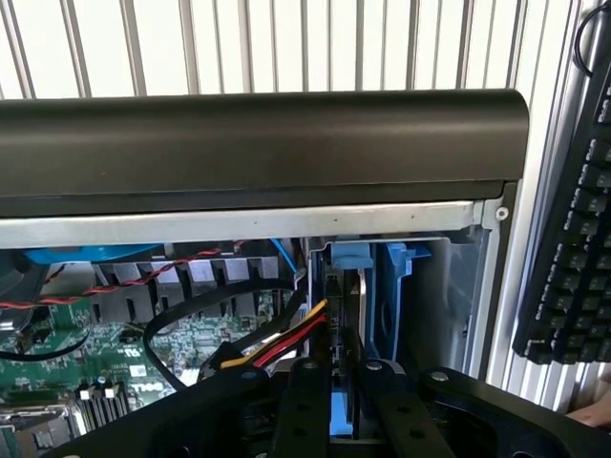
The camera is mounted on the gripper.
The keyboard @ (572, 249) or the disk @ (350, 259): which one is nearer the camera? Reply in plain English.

Measured from the camera, the closer of the keyboard @ (572, 249) and the disk @ (350, 259) is the disk.

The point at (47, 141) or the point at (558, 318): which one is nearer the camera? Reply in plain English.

Measured from the camera, the closer of the point at (47, 141) and the point at (558, 318) is the point at (47, 141).

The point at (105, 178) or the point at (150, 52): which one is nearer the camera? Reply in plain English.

Measured from the camera, the closer of the point at (105, 178) and the point at (150, 52) is the point at (105, 178).

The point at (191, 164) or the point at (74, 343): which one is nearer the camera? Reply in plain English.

Measured from the camera, the closer of the point at (191, 164) and the point at (74, 343) is the point at (191, 164).

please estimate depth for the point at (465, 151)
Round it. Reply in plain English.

The point at (465, 151) lies at roughly 13 cm from the camera.

